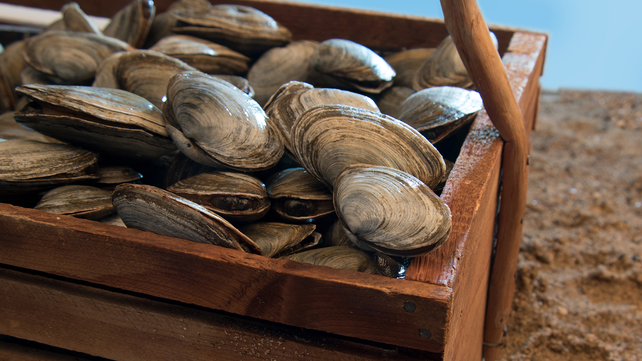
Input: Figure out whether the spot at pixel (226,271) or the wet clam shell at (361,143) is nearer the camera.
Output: The nearer one is the spot at pixel (226,271).
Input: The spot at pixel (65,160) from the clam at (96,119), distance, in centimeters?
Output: I'd say 3.0 cm.
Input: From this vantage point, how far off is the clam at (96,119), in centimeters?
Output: About 31.0 cm from the camera.
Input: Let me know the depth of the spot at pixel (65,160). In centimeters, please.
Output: Looks like 31.8 cm.
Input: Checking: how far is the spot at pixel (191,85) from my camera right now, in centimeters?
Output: The depth is 31.8 cm.
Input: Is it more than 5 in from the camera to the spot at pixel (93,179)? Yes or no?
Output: yes
